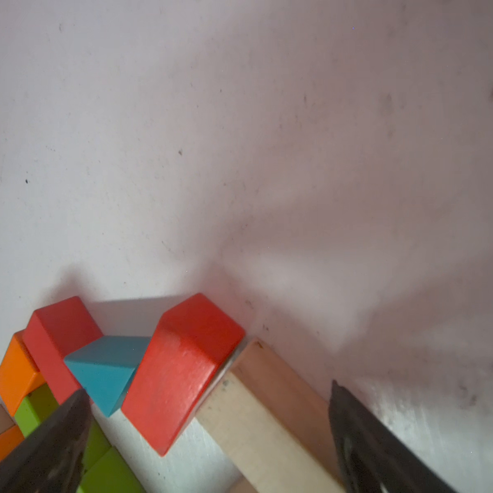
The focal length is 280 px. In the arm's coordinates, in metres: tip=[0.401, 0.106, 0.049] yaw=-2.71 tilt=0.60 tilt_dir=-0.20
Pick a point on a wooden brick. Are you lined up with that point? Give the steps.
Wooden brick: at (262, 410)
Spot straight below the gripper: (230, 383)
Gap right in the image ~ 0.014 m
Gap up in the image ~ -0.006 m
Image right, in the arm's axes = (cos(yaw), sin(yaw)) = (cos(-2.71), sin(-2.71)) = (-0.908, -0.418)
Image up, in the arm's axes = (-sin(yaw), cos(yaw)) = (0.418, -0.908)
Move = gap right * image right + gap up * image up = 0.014 * (-0.908, -0.418) + (-0.006) * (0.418, -0.908) = (-0.015, 0.000) m
Target = tip + move = (0.401, 0.106) + (-0.015, 0.000) = (0.386, 0.106) m
Distance to move = sqrt((-0.015)**2 + 0.000**2) = 0.015 m
Lined up (within 0.02 m)? 0.015 < 0.02, so yes
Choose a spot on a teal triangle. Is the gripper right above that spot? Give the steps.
Teal triangle: at (104, 367)
Spot straight below the gripper: (230, 383)
Gap right in the image ~ -0.070 m
Gap up in the image ~ -0.013 m, after correcting for the viewing angle (in raw pixels, the point is above the landing spot)
Image right, in the arm's axes = (cos(yaw), sin(yaw)) = (cos(-2.71), sin(-2.71)) = (-0.908, -0.418)
Image up, in the arm's axes = (-sin(yaw), cos(yaw)) = (0.418, -0.908)
Move = gap right * image right + gap up * image up = -0.070 * (-0.908, -0.418) + (-0.013) * (0.418, -0.908) = (0.058, 0.041) m
Target = tip + move = (0.401, 0.106) + (0.058, 0.041) = (0.459, 0.147) m
Distance to move = sqrt(0.058**2 + 0.041**2) = 0.071 m
Lined up (within 0.02 m)? 0.071 >= 0.02, so no
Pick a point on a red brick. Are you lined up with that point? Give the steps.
Red brick: at (185, 375)
Spot straight below the gripper: (230, 383)
Gap right in the image ~ -0.020 m
Gap up in the image ~ -0.003 m
Image right, in the arm's axes = (cos(yaw), sin(yaw)) = (cos(-2.71), sin(-2.71)) = (-0.908, -0.418)
Image up, in the arm's axes = (-sin(yaw), cos(yaw)) = (0.418, -0.908)
Move = gap right * image right + gap up * image up = -0.020 * (-0.908, -0.418) + (-0.003) * (0.418, -0.908) = (0.017, 0.011) m
Target = tip + move = (0.401, 0.106) + (0.017, 0.011) = (0.418, 0.117) m
Distance to move = sqrt(0.017**2 + 0.011**2) = 0.02025 m
Lined up (within 0.02 m)? 0.02025 >= 0.02, so no
